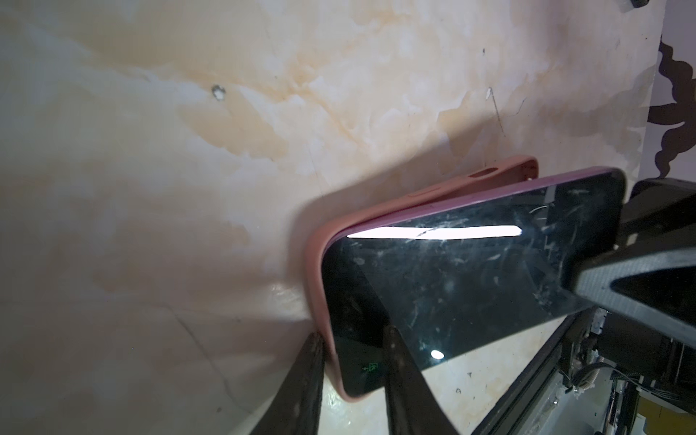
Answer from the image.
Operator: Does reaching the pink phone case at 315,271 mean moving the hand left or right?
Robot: Left, as far as I can tell.
